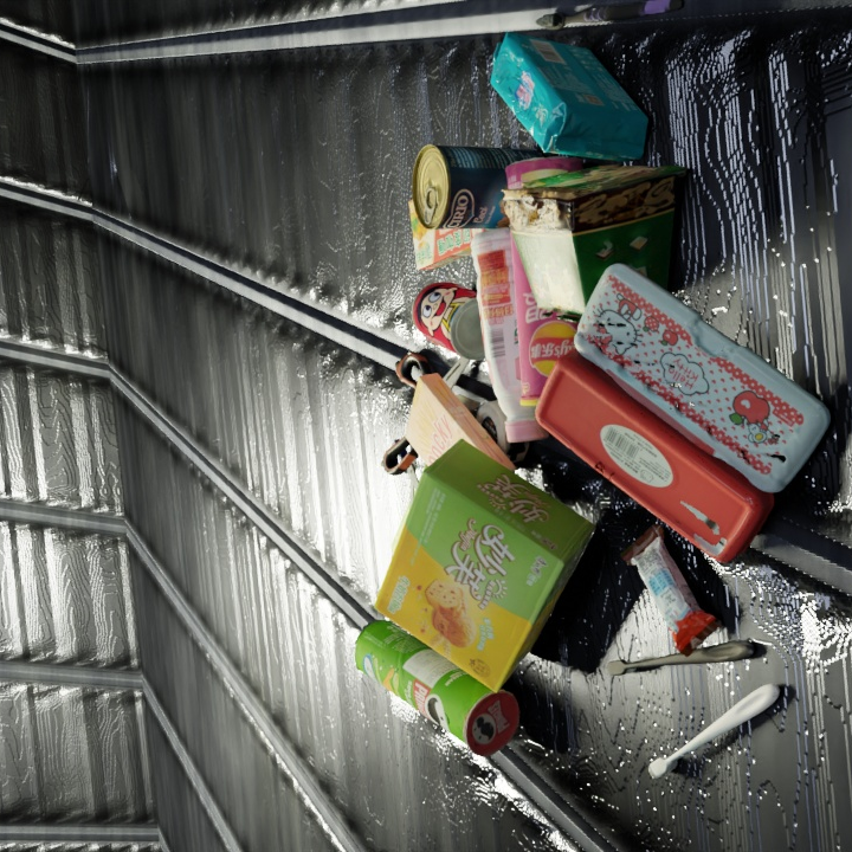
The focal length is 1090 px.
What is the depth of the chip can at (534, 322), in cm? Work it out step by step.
Edge pixels: (537, 157), (537, 402)
True size across the view ≈ 21.6 cm
Apparent size = 402 − 157 = 245 px
Depth = focal length × true size ÷ apparent size = 1090 × 21.6 ÷ 245 = 96.1 cm
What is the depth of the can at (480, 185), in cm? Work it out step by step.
Edge pixels: (421, 149), (542, 155)
True size across the view ≈ 11.2 cm
Apparent size = √((542 − 421)² + (155 − 149)²) = 121 px
Depth = focal length × true size ÷ apparent size = 1090 × 11.2 ÷ 121 = 100.9 cm
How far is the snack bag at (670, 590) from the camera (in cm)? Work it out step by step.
Edge pixels: (638, 538), (701, 643)
True size across the view ≈ 10.1 cm
Apparent size = √((701 − 638)² + (643 − 538)²) = 122 px
Depth = focal length × true size ÷ apparent size = 1090 × 10.1 ÷ 122 = 90.2 cm
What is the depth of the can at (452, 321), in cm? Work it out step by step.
Edge pixels: (457, 284), (457, 354)
True size across the view ≈ 7.2 cm
Apparent size = 354 − 284 = 70 px
Depth = focal length × true size ÷ apparent size = 1090 × 7.2 ÷ 70 = 112.1 cm
